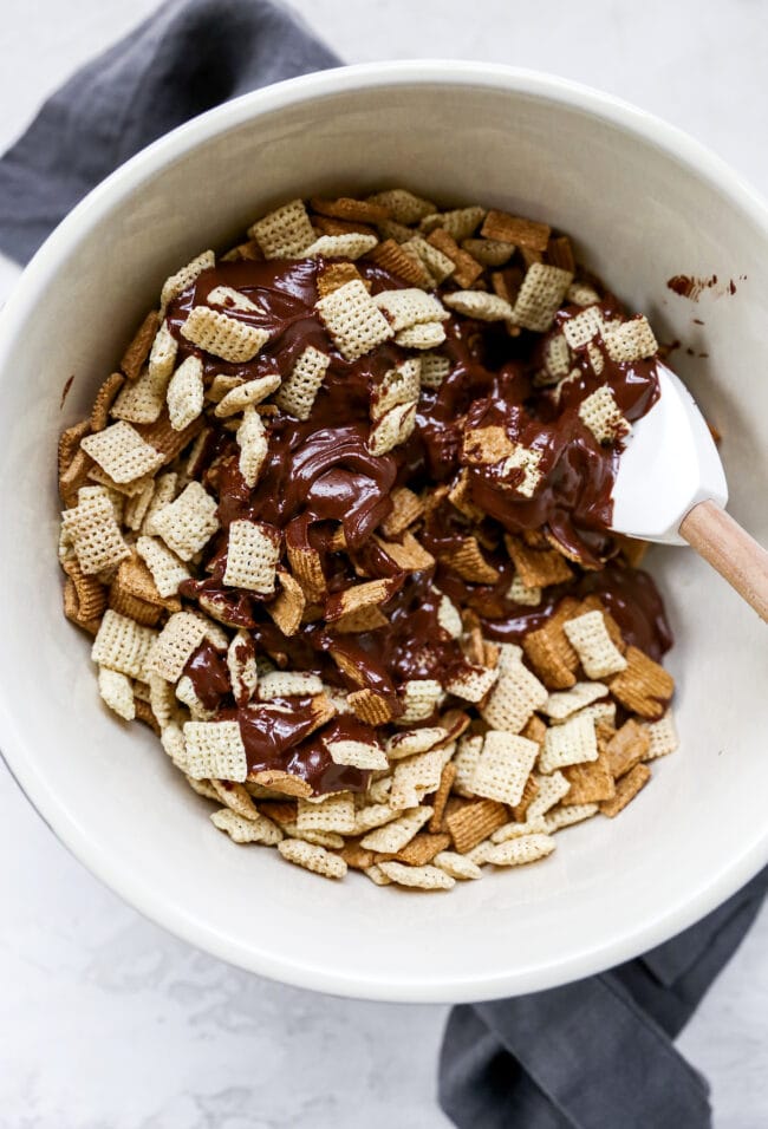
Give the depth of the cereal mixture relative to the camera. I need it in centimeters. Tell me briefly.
I'd say 53.3 centimetres.
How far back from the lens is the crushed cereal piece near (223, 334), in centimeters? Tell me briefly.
Approximately 50.7 centimetres.
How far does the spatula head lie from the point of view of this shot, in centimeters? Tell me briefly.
Somewhere near 52.8 centimetres.
